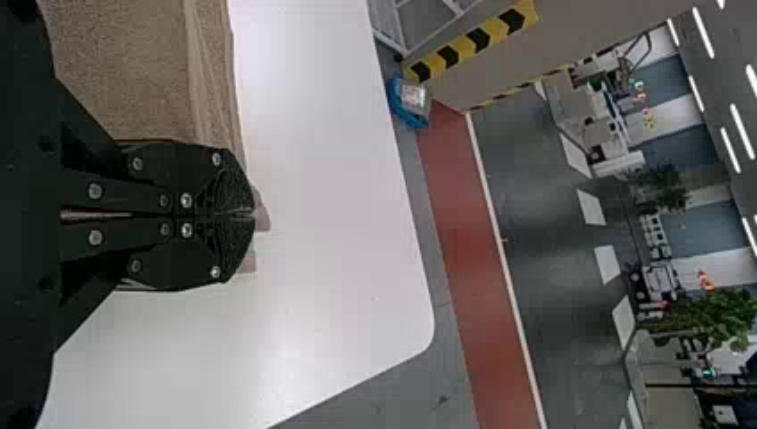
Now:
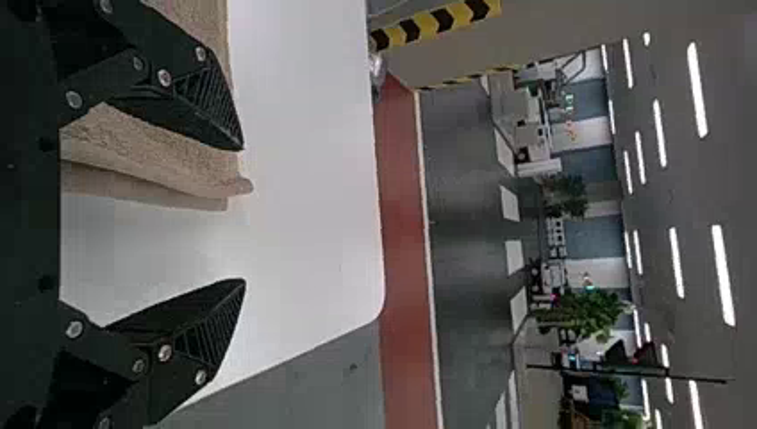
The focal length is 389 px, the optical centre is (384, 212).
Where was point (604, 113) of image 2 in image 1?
[686, 92]
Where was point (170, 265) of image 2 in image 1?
[210, 324]
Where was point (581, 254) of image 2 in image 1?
[690, 251]
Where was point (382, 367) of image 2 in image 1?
[475, 398]
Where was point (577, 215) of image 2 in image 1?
[676, 207]
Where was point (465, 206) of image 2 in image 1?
[539, 218]
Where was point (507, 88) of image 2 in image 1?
[566, 89]
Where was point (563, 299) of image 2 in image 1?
[677, 304]
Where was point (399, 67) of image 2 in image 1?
[444, 93]
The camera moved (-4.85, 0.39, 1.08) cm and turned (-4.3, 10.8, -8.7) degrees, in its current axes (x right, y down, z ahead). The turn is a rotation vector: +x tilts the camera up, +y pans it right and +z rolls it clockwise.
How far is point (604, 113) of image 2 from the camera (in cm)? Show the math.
In image 1: (686, 92)
Lens distortion: small
With the camera's turn undone = (686, 92) rotated by (4.3, -10.8, 8.7) degrees = (602, 113)
Disparity in x = 602 - 604 = -2 px, too small to triangulate
Estimated depth ≈ 1293.7 cm
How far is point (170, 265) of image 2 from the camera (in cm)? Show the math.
In image 1: (210, 324)
Lens distortion: small
With the camera's turn undone = (210, 324) rotated by (4.3, -10.8, 8.7) degrees = (102, 268)
Disparity in x = 102 - 170 = -68 px
Pixels from centre = 102 - 384 = -282 px
Depth = (focal length · move right - pixels from centre · move ahead) / disparity = (389 · (-4.85) - (-282) · 1.08) / (-68) = (-1886.65 - (-304.56)) / (-68) = -1582.09 / (-68) = 23.3 cm
